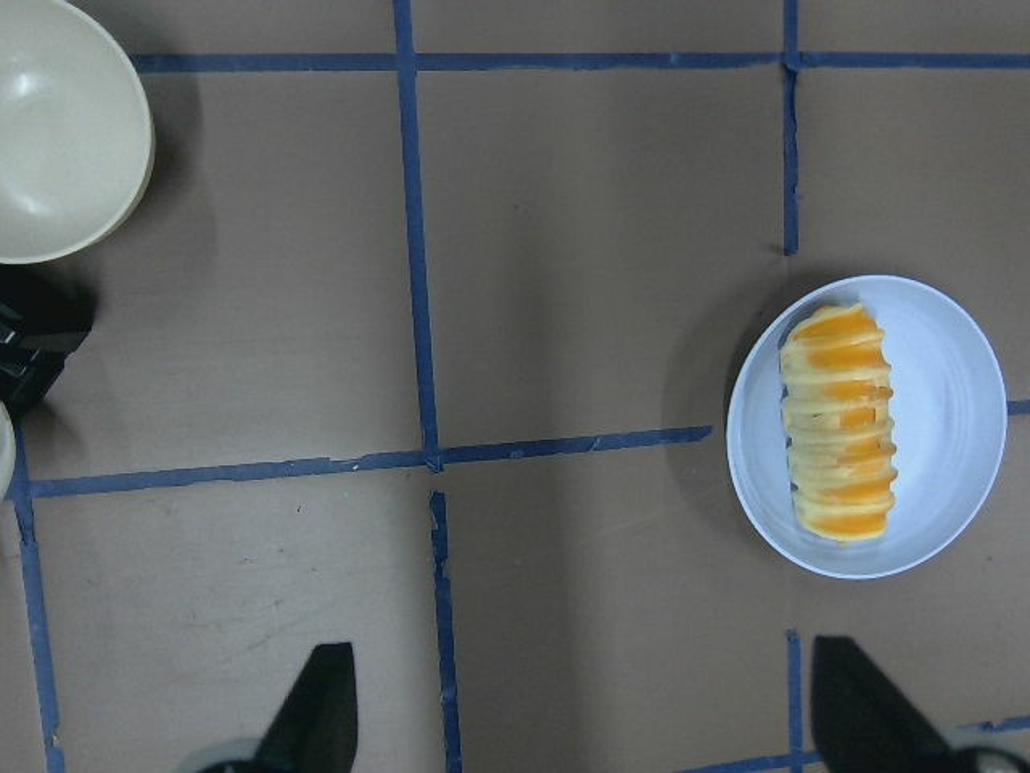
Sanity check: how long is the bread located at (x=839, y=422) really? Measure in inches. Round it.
6 inches
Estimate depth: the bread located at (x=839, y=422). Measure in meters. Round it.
0.46 meters
